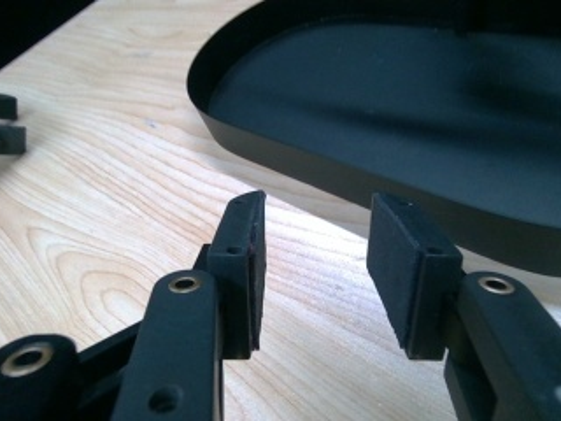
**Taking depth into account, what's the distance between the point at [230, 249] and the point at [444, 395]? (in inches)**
3.8 in.

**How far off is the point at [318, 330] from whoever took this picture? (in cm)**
15.1 cm.

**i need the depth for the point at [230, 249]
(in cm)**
7.6 cm.

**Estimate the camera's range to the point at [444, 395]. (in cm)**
12.4 cm.

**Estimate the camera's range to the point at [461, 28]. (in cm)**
22.8 cm.

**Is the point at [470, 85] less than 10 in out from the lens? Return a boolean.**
True

